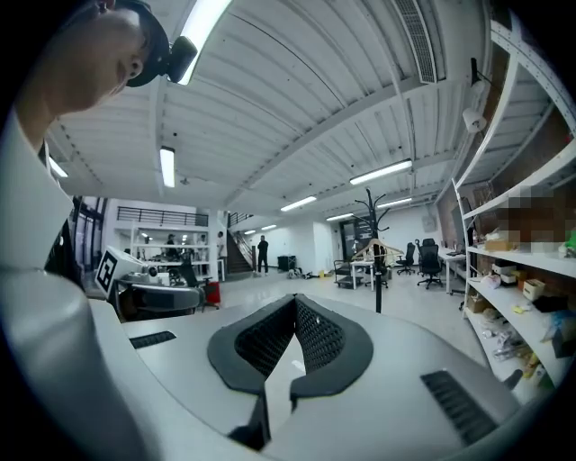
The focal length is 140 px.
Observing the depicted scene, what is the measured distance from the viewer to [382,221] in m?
5.39

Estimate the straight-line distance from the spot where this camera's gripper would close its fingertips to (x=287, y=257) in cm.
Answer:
581.9

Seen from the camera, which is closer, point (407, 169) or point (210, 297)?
point (407, 169)

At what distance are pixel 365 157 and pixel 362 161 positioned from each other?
0.489 ft

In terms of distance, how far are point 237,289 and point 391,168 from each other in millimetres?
5206

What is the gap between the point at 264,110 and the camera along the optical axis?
1314 mm

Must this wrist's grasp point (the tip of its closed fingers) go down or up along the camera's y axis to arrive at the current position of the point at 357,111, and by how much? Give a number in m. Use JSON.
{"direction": "up", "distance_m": 1.410}

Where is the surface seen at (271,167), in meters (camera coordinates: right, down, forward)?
(-0.371, -1.111, 2.288)

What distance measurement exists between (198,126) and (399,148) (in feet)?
10.63

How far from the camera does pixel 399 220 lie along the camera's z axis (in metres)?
4.91

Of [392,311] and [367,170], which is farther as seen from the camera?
[367,170]

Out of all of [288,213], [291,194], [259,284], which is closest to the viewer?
[291,194]

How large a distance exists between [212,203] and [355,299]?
474.8 centimetres

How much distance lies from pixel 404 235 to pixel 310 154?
5.32 m

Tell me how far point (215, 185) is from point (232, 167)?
0.94 meters

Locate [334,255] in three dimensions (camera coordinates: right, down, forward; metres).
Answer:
(1.854, 1.114, 5.749)

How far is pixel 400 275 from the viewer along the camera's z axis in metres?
3.77

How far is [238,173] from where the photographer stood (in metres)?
2.68

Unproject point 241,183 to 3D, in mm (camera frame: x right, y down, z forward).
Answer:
(-1233, -1143, 3108)

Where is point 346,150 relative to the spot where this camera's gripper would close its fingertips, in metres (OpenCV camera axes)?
(0.967, -1.462, 2.017)

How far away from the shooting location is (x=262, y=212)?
4869mm

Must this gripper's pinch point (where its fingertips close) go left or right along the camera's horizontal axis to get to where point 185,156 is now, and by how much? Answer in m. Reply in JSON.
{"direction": "left", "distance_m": 1.856}

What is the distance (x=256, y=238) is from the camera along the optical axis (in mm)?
6006

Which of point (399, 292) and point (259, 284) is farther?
point (259, 284)

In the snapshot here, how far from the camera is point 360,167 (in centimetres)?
261.1

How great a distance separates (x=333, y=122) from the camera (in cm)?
139.8

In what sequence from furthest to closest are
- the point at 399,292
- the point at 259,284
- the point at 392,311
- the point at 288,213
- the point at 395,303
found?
the point at 288,213 → the point at 259,284 → the point at 399,292 → the point at 395,303 → the point at 392,311
